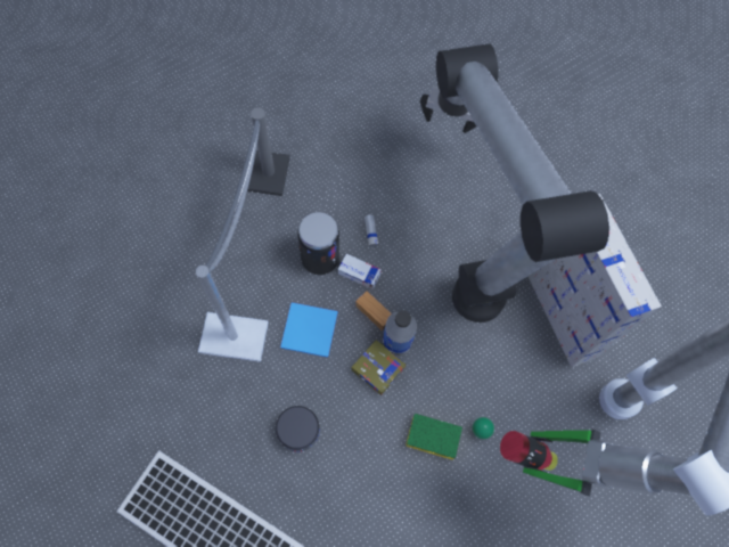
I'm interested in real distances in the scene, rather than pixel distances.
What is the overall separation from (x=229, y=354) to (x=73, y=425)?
1.090ft

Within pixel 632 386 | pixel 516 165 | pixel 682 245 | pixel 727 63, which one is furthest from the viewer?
pixel 727 63

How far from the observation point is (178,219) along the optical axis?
154.6 centimetres

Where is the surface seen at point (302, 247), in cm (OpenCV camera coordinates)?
(-12.5, -5.2, 140.5)

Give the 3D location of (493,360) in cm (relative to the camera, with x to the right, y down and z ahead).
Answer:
(26.5, 17.9, 144.7)

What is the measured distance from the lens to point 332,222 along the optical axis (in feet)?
4.57

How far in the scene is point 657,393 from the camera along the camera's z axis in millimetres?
1240

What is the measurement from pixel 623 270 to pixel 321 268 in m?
0.59

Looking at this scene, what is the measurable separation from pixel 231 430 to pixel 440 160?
0.76m

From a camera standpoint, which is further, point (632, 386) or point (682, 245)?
point (682, 245)

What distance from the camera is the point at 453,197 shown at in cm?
158.8

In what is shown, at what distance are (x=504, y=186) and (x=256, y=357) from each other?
0.68 metres

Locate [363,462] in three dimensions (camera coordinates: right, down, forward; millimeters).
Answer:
(-1, 365, 1361)

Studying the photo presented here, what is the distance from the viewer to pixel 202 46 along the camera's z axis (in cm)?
172.8

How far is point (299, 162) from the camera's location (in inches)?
63.42

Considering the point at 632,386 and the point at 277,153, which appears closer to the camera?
the point at 632,386

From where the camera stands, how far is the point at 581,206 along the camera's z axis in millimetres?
943

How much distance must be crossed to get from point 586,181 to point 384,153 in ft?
1.52

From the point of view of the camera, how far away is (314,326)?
57.18 inches

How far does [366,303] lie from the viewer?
1.45m

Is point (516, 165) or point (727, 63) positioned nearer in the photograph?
point (516, 165)

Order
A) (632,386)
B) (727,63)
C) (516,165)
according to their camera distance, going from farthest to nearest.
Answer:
(727,63), (632,386), (516,165)

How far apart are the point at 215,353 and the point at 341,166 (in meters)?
0.51
